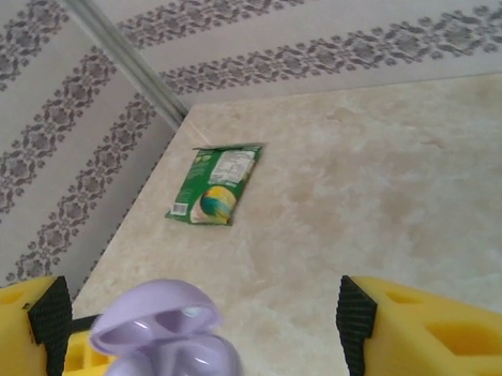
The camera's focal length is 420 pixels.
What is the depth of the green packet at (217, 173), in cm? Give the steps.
True size: about 14.3 cm
Endpoints: (197, 223), (229, 145)
Size in the image = sqrt((229 - 197)^2 + (223 - 145)^2) = 84 px
Distance from the camera = focal length * true size / size in the image = 420 * 14.3 / 84 = 71.5 cm
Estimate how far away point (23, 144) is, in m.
0.72
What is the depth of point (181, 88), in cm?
89.7
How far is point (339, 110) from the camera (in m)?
0.65
